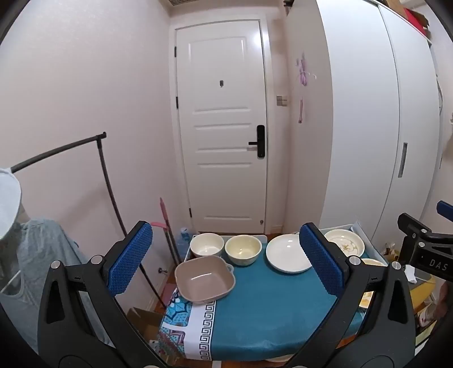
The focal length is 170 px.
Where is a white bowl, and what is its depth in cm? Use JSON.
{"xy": [243, 249], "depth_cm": 52.0}
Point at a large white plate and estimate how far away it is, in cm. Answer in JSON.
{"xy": [285, 254], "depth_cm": 49.7}
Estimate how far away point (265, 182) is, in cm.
140.0
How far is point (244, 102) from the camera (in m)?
1.19
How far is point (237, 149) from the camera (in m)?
1.33
